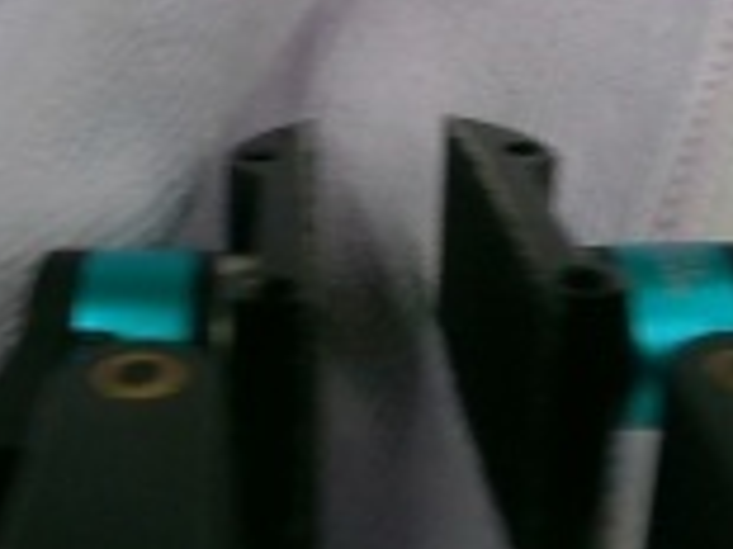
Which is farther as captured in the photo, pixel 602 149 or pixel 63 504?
pixel 602 149

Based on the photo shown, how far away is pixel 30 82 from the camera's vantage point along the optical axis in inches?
4.06

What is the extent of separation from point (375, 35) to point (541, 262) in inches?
1.79

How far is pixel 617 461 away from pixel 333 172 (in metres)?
0.040

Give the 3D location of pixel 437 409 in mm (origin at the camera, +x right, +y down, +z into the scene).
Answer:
(6, 12, 94)

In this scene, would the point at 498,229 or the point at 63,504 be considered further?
the point at 498,229

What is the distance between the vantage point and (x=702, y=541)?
0.218 feet

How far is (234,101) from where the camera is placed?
10.8 cm

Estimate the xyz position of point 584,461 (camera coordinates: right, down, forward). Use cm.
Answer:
(1.6, 1.4, 8.0)

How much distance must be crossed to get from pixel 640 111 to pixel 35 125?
0.060 metres

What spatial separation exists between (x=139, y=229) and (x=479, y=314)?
0.108 ft

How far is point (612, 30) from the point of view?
109mm

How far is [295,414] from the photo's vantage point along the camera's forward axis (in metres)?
0.078

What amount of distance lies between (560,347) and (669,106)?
0.036 meters

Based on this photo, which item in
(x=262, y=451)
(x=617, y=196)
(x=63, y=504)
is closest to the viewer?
(x=63, y=504)

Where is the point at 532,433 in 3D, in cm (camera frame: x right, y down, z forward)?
(1.2, 1.2, 8.1)

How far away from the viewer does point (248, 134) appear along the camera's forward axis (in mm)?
106

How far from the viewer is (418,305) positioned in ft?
0.325

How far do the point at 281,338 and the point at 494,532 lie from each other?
2.6 centimetres

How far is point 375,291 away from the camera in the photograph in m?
0.099

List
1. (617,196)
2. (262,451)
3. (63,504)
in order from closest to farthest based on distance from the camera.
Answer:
(63,504)
(262,451)
(617,196)

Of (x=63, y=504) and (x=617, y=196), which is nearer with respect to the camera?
(x=63, y=504)

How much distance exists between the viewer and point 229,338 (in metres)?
0.077
